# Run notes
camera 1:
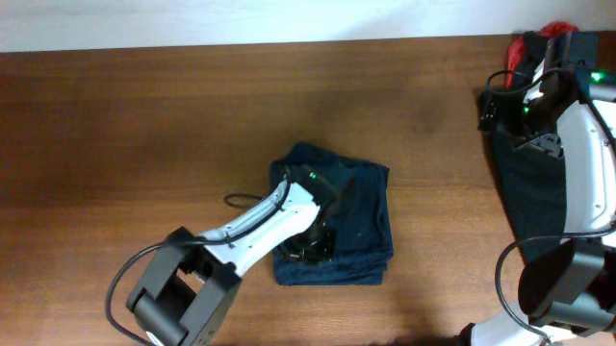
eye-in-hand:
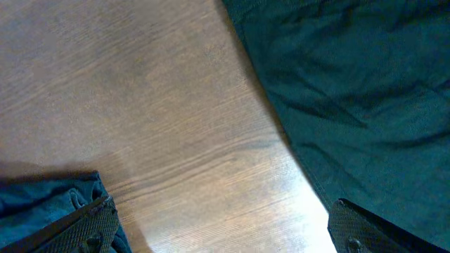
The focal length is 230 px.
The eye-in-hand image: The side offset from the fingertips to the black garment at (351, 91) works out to 14.1 cm right.
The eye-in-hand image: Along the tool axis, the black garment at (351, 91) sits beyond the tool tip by 17.2 cm.
